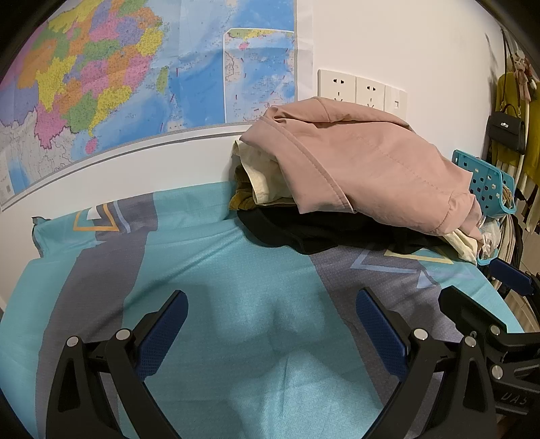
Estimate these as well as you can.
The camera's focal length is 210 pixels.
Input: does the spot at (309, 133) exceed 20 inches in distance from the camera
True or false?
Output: False
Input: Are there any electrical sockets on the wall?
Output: Yes, there is a row of white sockets on the wall.
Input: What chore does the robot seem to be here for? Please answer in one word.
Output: Laundry
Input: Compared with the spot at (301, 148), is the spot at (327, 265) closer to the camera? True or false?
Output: False
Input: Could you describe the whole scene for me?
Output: A pile of clothes in dusty pink, cream and black lies on a surface covered by a teal and grey patterned sheet. Behind it is a white wall with a colourful map and some sockets, and a teal basket stands off to the right. Black gripper fingers reach in from the bottom of the view.
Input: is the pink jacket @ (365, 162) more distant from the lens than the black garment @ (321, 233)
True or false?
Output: False
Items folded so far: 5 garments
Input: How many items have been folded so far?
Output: So far, 5 garments have been folded.
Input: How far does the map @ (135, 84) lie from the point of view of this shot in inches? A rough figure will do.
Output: I'd say 11 inches.
